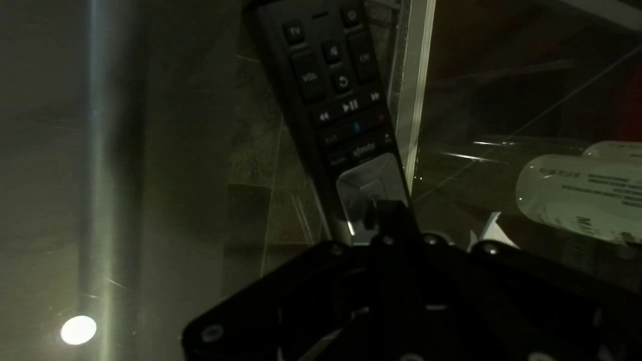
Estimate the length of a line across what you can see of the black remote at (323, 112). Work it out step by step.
Actual span ≈ 4.5 cm
Endpoints: (288, 127), (383, 89)
Span in the image = sqrt((383 - 288)^2 + (127 - 89)^2) = 102 px
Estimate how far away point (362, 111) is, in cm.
16.2
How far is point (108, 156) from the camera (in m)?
0.154
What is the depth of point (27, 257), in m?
0.150
